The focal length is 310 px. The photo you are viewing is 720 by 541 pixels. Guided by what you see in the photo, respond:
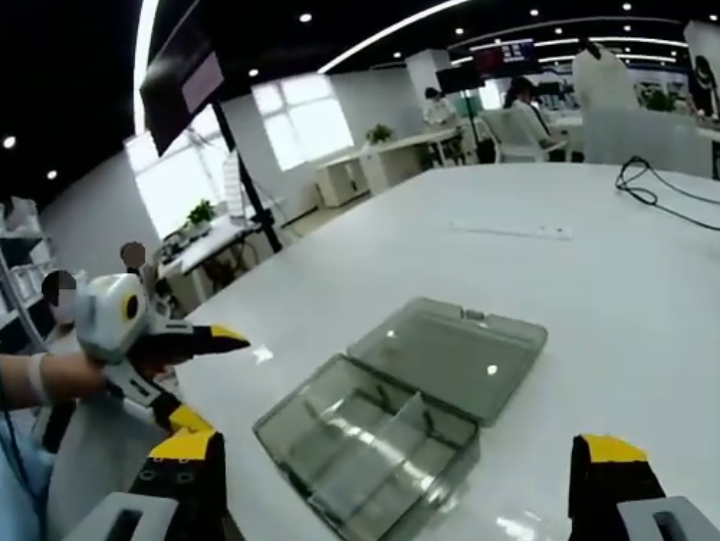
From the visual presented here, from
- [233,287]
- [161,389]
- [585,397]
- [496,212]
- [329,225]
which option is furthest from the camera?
[329,225]

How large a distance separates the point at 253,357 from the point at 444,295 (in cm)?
29.3

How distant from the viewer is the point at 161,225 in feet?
12.977

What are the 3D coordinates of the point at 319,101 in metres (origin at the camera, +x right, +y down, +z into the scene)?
(-0.824, -3.133, 4.998)

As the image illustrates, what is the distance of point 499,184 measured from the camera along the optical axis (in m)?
0.777

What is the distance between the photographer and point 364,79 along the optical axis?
531.3 cm

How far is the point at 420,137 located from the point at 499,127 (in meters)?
2.058

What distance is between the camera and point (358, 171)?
4821mm

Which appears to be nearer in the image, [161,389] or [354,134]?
[161,389]

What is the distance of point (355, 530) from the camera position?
16.1cm

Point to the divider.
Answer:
(378, 439)

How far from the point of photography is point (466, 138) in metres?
3.668

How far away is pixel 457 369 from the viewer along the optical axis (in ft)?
0.792

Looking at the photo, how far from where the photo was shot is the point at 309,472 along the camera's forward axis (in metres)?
0.222

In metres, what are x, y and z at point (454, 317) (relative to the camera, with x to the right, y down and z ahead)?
(0.098, 0.048, 0.303)

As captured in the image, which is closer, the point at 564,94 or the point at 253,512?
the point at 253,512

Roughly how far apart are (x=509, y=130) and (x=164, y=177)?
4.592 meters

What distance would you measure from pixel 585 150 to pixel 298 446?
117.1 cm
